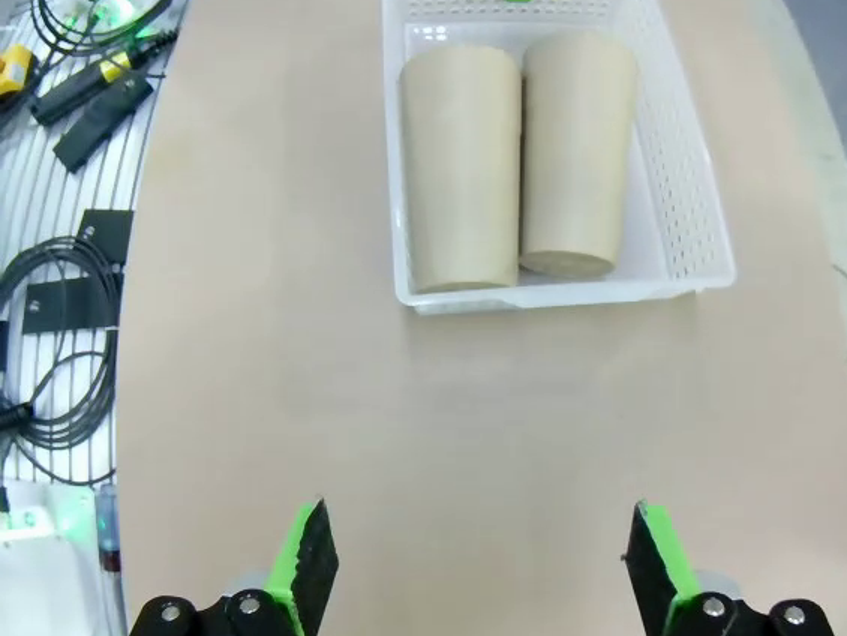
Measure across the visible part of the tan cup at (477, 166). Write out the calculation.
Physical size ≈ 7.1 cm
Endpoints: (404, 170), (518, 165)
Size in pixels = √((518 − 404)² + (170 − 165)²) = 114 px
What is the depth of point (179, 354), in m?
0.354
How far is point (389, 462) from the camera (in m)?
0.356
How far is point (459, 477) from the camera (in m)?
0.359
